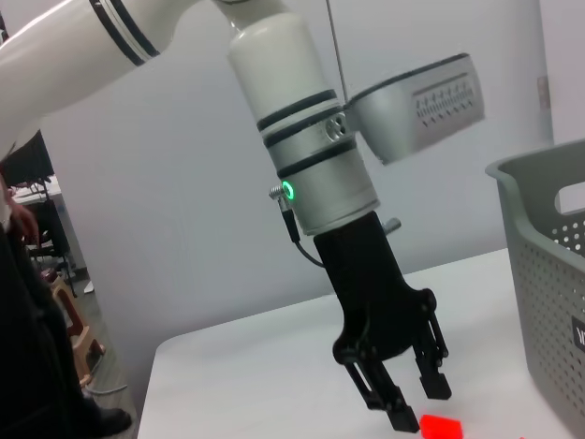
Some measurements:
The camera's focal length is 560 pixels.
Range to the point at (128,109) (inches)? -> Approximately 29.1in.
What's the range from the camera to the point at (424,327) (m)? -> 0.412m.
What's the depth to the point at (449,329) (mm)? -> The camera is 622mm from the point at (449,329).
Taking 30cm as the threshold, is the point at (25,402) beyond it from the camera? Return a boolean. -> true
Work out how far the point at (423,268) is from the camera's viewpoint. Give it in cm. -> Approximately 83.8cm.
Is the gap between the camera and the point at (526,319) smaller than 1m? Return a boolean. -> true
